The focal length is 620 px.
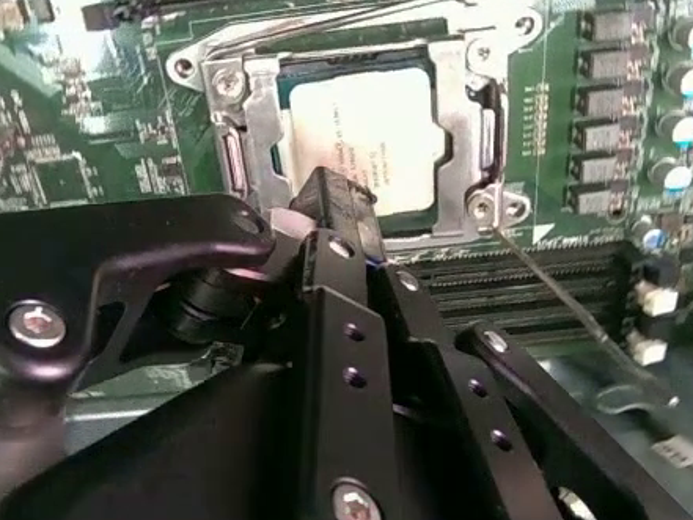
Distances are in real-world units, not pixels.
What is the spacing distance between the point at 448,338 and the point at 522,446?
0.03 meters

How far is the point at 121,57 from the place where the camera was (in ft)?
0.56

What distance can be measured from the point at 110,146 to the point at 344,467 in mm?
147

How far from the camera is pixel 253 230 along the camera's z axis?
0.371 ft

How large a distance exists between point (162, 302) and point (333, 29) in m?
0.10

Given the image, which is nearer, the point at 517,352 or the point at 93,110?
the point at 517,352

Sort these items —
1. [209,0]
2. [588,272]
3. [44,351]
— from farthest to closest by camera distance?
[588,272] > [209,0] > [44,351]

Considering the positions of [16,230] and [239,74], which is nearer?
[16,230]

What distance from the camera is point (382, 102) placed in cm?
17.2

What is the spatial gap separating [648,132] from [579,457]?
12.4 centimetres

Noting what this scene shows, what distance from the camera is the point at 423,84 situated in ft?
0.56

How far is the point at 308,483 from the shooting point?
0.06 meters

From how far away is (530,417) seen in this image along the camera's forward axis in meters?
0.11

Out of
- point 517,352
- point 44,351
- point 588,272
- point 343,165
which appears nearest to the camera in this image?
point 44,351

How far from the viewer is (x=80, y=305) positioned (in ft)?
0.24

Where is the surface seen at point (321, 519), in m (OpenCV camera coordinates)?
(-0.002, 0.025, 0.060)

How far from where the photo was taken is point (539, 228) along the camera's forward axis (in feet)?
0.68

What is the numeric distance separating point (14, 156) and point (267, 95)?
8.2cm

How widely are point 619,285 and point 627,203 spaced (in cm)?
2.8

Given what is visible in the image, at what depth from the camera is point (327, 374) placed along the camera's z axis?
0.264ft

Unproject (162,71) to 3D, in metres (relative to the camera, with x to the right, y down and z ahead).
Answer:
(-0.053, -0.054, 0.172)

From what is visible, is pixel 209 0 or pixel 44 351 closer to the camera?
pixel 44 351

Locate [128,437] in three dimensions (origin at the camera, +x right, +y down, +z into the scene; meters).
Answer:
(-0.024, 0.019, 0.066)
